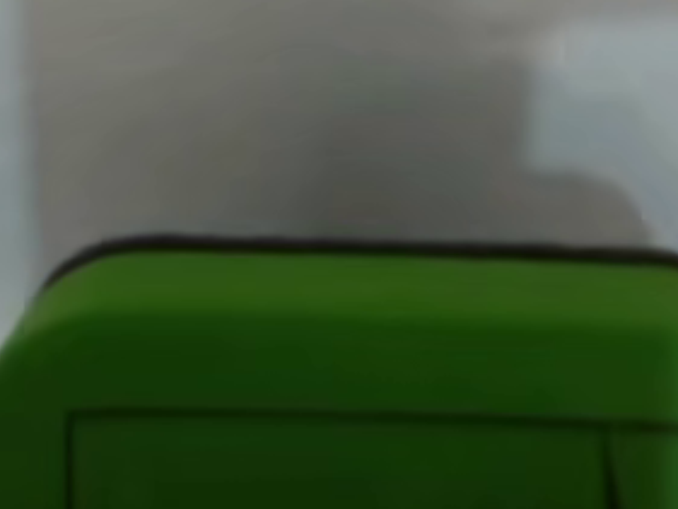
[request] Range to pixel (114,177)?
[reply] 156 mm
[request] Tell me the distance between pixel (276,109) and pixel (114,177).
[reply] 19 mm
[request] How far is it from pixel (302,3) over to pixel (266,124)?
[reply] 13 mm
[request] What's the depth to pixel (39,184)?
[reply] 156 mm
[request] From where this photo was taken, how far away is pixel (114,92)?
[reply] 153 mm
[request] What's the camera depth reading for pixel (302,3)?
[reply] 150 mm
